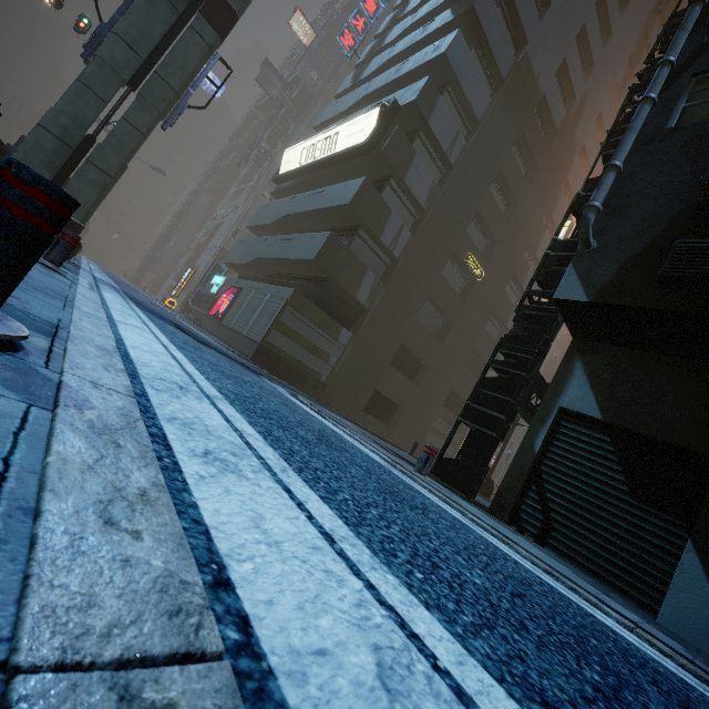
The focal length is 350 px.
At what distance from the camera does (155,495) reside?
34.7 inches

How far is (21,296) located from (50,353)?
3.93ft

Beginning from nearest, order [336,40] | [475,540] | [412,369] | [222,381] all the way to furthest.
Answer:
[475,540] < [222,381] < [412,369] < [336,40]

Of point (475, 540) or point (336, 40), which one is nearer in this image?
point (475, 540)

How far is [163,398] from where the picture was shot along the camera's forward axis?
197 centimetres

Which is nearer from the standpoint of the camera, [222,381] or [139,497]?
[139,497]

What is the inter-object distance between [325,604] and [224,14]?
55.9 feet

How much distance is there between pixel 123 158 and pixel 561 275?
43.9ft

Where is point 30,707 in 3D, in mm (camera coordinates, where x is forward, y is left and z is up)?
(367, 335, -365)

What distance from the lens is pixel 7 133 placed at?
6322cm

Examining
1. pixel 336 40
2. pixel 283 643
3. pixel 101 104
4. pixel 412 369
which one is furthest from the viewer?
pixel 336 40

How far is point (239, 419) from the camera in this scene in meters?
2.45

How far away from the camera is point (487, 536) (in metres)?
3.88

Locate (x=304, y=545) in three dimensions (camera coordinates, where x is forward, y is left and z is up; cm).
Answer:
(114, 16, -61)

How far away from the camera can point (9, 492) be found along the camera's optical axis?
0.66 m

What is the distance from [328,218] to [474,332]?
39.1 feet

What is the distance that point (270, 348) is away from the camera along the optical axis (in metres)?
14.9

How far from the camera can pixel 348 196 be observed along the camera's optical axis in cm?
1589

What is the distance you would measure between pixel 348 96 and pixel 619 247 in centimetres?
2377

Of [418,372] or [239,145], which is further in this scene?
[239,145]

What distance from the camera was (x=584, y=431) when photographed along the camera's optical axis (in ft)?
21.7

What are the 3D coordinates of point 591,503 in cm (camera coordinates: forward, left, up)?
(604, -403, -254)

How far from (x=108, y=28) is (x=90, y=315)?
13.3 metres
